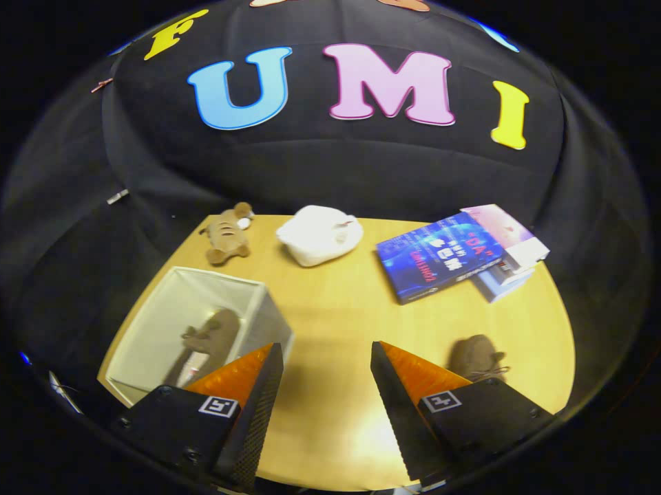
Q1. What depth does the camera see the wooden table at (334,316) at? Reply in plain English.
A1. The depth is 41.9 centimeters.

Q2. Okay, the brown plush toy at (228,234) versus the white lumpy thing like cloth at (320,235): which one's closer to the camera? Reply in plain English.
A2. The white lumpy thing like cloth is closer.

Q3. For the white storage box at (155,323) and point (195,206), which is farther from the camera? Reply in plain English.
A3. Probably point (195,206).

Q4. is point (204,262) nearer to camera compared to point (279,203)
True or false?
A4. true

